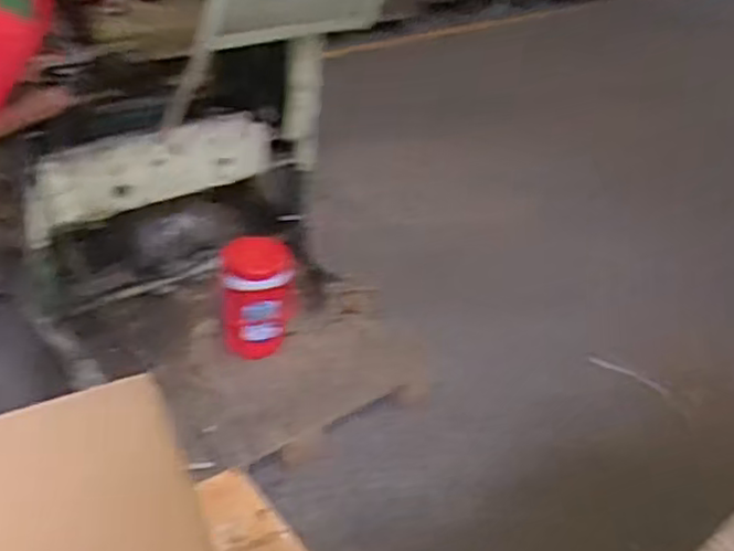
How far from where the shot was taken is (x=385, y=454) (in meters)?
1.74

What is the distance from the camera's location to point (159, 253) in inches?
71.88

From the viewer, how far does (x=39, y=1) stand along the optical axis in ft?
3.78

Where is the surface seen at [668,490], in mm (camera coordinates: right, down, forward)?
(698, 499, 1793)

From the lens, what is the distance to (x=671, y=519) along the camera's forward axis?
1.82m

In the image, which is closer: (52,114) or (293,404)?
(52,114)

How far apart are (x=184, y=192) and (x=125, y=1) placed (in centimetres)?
55.6

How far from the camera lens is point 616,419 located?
1768 mm

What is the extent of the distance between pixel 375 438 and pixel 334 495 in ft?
0.50

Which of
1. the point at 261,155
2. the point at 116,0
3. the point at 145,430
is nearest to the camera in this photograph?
the point at 145,430

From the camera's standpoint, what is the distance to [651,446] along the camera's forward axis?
177.2 centimetres

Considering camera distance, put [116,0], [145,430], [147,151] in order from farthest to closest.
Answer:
[147,151]
[116,0]
[145,430]

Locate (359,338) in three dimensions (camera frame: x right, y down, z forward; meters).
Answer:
(-0.019, 0.154, 1.911)

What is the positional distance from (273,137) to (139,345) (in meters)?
0.58

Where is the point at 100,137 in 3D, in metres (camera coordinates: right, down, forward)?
(-0.515, -0.267, 1.529)

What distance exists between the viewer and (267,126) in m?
1.77

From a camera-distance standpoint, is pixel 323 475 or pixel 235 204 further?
pixel 235 204

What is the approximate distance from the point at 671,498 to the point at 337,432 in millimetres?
800

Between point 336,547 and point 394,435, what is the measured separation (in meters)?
0.27

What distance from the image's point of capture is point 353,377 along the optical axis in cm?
185.6

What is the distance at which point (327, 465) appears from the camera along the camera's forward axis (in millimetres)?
1748

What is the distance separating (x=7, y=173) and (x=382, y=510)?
102.4 cm

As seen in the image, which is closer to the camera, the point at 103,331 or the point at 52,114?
the point at 52,114
